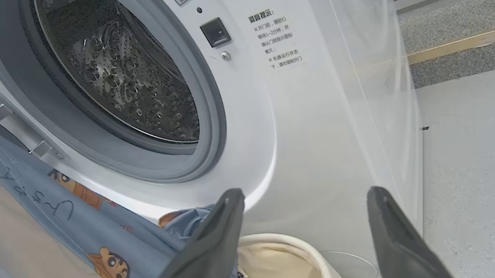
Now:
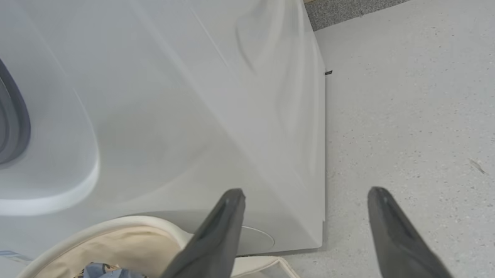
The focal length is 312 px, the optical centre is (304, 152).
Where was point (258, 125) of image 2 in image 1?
[387, 171]
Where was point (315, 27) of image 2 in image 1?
[414, 87]
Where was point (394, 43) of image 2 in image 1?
[492, 105]
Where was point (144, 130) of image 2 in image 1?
[311, 167]
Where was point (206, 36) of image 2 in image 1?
[366, 105]
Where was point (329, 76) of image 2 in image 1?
[426, 131]
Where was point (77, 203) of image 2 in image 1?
hidden
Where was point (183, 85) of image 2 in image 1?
[352, 139]
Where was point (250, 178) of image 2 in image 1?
hidden
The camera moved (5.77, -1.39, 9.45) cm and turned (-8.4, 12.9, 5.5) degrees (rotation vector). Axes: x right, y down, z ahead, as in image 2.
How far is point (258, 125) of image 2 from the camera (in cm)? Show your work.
Same point in image 1: (387, 171)
Lens distortion: small
Corrected for the turn = (387, 171) rotated by (8.4, -12.9, -5.5) degrees = (314, 121)
Disparity in x = 314 - 258 = 56 px
Pixels from centre = 314 - 304 = 10 px
Depth = (focal length * move right - pixels from centre * move ahead) / disparity = (312 * 5.77 - 10 * 9.45) / 56 = (1800.24 - 94.5) / 56 = 1705.74 / 56 = 30.5 cm
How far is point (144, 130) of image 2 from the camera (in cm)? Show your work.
Same point in image 1: (311, 167)
Lens distortion: small
Corrected for the turn = (311, 167) rotated by (8.4, -12.9, -5.5) degrees = (239, 124)
Disparity in x = 239 - 144 = 95 px
Pixels from centre = 239 - 304 = -65 px
Depth = (focal length * move right - pixels from centre * move ahead) / disparity = (312 * 5.77 - (-65) * 9.45) / 95 = (1800.24 - (-614.25)) / 95 = 2414.49 / 95 = 25.4 cm
